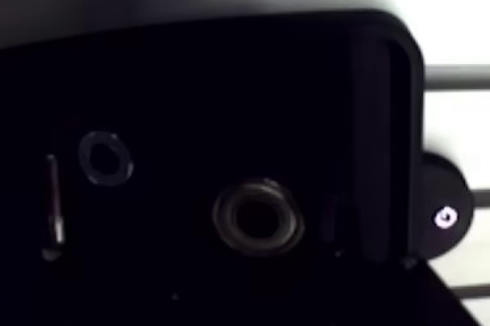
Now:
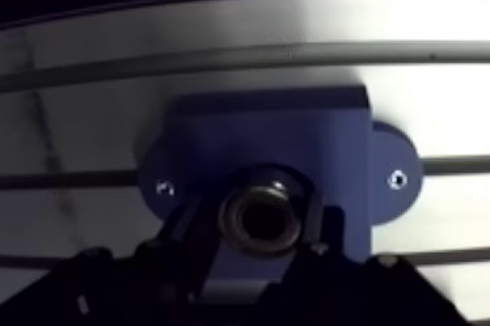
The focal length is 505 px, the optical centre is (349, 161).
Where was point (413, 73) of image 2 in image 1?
out of view
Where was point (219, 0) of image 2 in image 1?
out of view
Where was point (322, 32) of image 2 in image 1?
out of view
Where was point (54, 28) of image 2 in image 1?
out of view
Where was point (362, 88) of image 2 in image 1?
out of view
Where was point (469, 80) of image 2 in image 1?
out of view
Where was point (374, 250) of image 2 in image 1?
out of view
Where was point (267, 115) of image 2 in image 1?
out of view
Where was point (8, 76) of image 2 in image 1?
out of view
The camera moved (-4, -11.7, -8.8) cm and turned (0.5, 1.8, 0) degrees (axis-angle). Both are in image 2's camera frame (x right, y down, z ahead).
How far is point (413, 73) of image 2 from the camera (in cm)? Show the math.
Match in image 1: out of view, so can't triangulate
Depth ~ 19.4 cm
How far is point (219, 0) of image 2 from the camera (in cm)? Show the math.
Match in image 1: out of view, so can't triangulate
Depth ~ 17.7 cm
